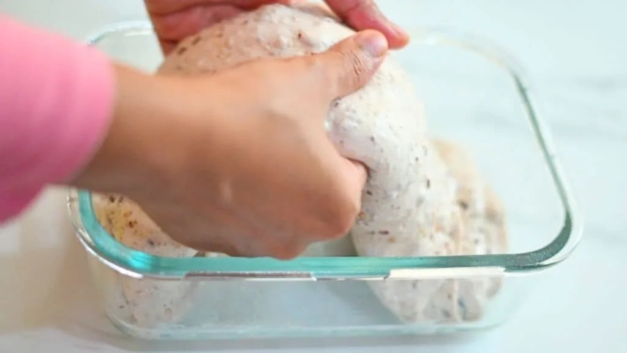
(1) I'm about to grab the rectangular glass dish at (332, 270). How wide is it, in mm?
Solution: 210 mm
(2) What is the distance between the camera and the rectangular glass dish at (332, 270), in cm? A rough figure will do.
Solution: That's 46 cm.
